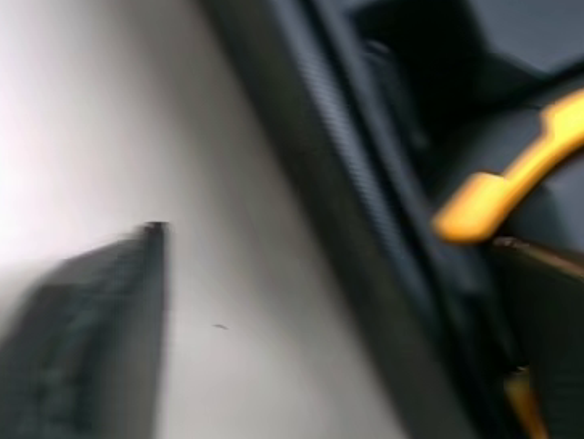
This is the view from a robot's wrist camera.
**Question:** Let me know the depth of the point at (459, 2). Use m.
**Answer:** 0.092 m

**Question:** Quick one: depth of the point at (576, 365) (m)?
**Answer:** 0.078 m

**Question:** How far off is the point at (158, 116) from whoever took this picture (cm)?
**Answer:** 10.0 cm

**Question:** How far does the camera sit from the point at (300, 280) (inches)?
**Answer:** 4.2 in

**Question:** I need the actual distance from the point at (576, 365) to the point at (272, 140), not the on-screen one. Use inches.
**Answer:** 2.2 in

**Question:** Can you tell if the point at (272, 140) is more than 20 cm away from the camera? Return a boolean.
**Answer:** false

